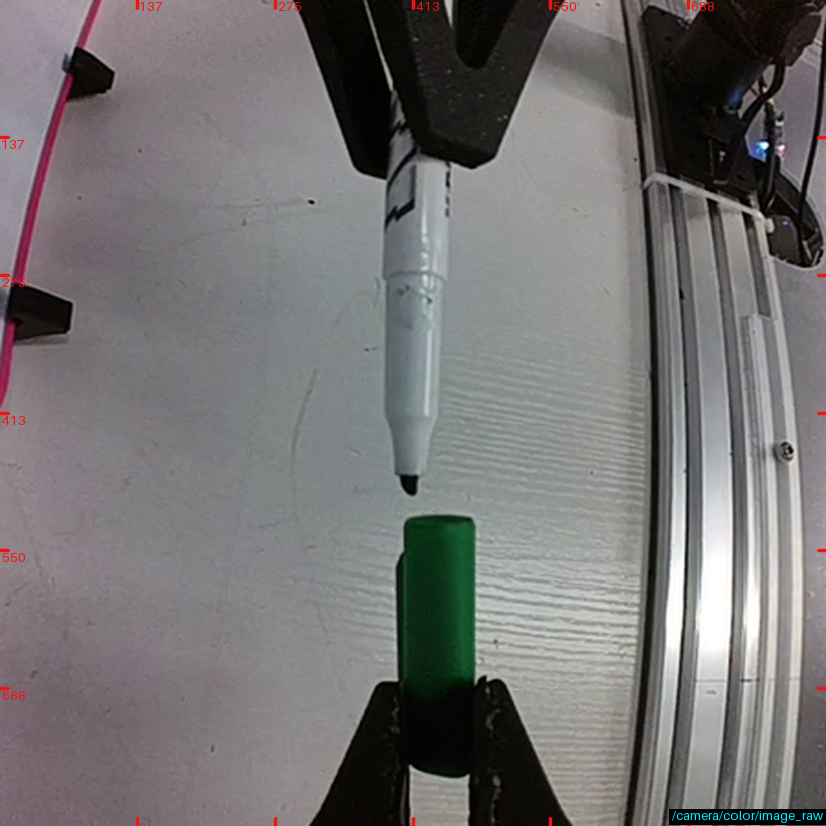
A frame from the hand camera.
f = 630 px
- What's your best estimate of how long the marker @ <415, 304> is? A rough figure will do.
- Approximately 50 millimetres.
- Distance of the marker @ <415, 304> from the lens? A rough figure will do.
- Maybe 90 millimetres.
